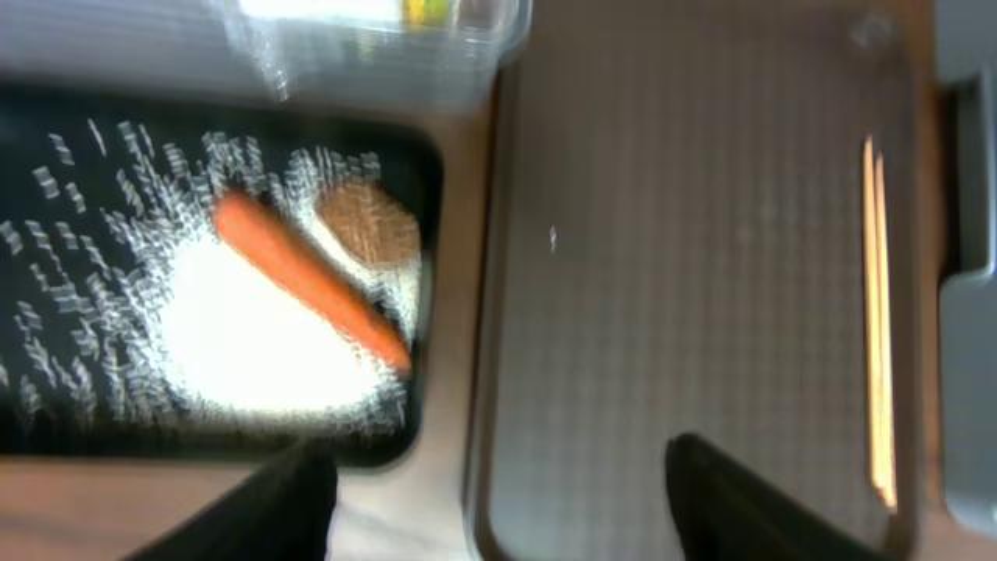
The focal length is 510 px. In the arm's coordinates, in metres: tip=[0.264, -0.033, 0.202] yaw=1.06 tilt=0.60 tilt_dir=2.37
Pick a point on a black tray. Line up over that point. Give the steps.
Black tray: at (42, 111)
Spot straight below the gripper: (437, 379)
Error right in the picture ≈ -0.226 m
Error up in the picture ≈ 0.150 m
Picture right, in the arm's axes = (cos(yaw), sin(yaw)) = (cos(1.06), sin(1.06)) = (0.489, 0.872)
Picture up, in the arm's axes = (-sin(yaw), cos(yaw)) = (-0.872, 0.489)
Move = error right * picture right + error up * picture up = -0.226 * (0.489, 0.872) + 0.150 * (-0.872, 0.489) = (-0.241, -0.124) m
New position = tip + move = (0.264, -0.033) + (-0.241, -0.124) = (0.023, -0.157) m
Length of the move = sqrt((-0.241)^2 + (-0.124)^2) = 0.271 m
Lined up already (within 0.02 m)? 0.271 >= 0.02, so no
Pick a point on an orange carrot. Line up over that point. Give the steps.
Orange carrot: at (254, 232)
Spot straight below the gripper: (437, 379)
Error right in the picture ≈ -0.100 m
Error up in the picture ≈ 0.079 m
Picture right, in the arm's axes = (cos(yaw), sin(yaw)) = (cos(1.06), sin(1.06)) = (0.489, 0.872)
Picture up, in the arm's axes = (-sin(yaw), cos(yaw)) = (-0.872, 0.489)
Move = error right * picture right + error up * picture up = -0.100 * (0.489, 0.872) + 0.079 * (-0.872, 0.489) = (-0.118, -0.049) m
New position = tip + move = (0.264, -0.033) + (-0.118, -0.049) = (0.146, -0.082) m
Length of the move = sqrt((-0.118)^2 + (-0.049)^2) = 0.128 m
Lined up already (within 0.02 m)? 0.128 >= 0.02, so no
